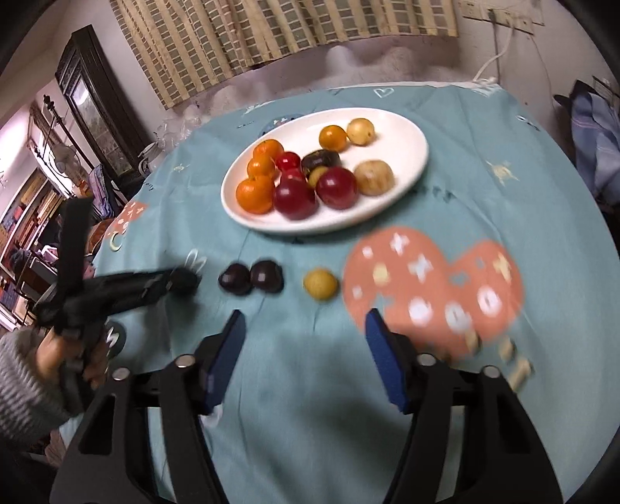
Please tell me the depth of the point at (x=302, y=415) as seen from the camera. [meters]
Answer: About 0.137 m
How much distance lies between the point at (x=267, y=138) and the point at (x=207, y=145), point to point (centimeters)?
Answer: About 23.6 cm
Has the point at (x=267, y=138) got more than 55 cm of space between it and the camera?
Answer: No
